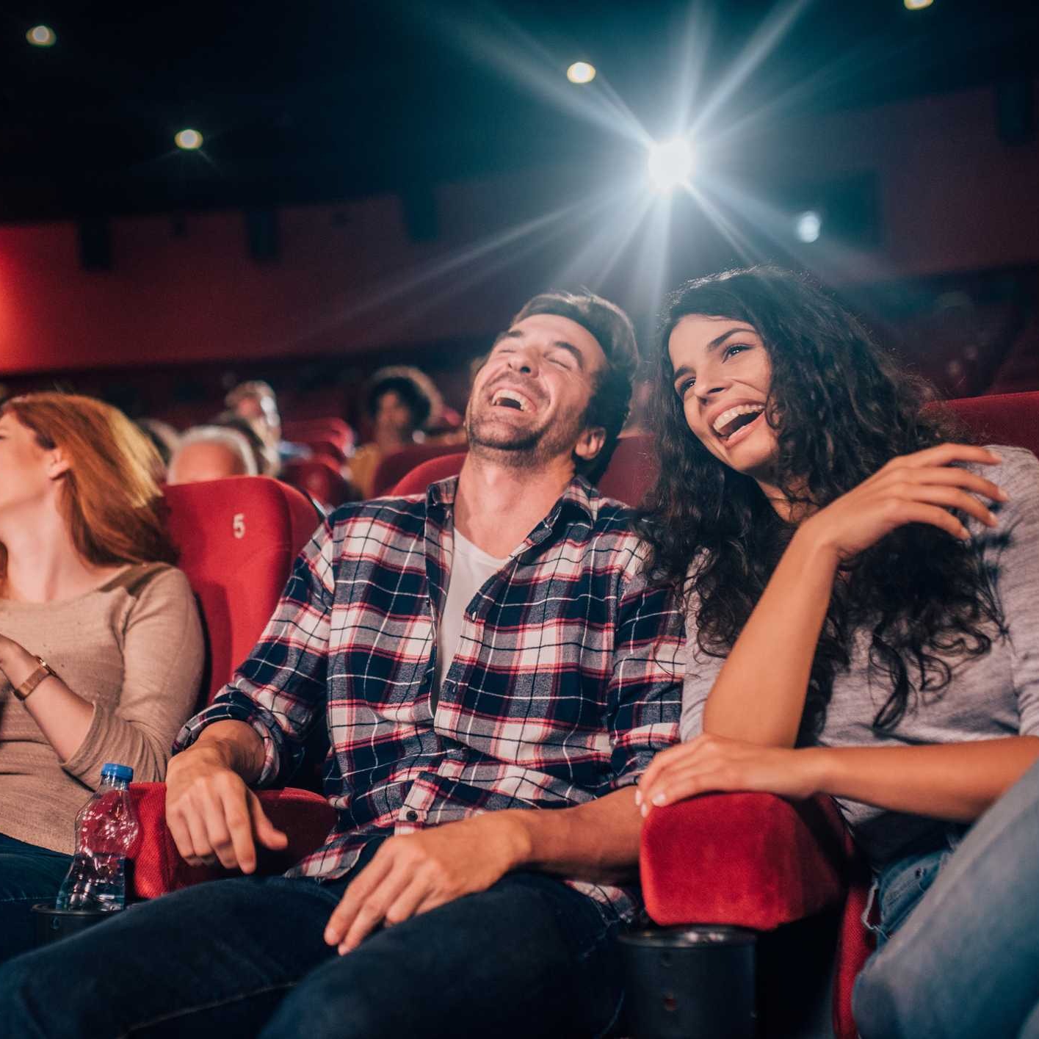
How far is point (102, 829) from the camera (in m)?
1.183
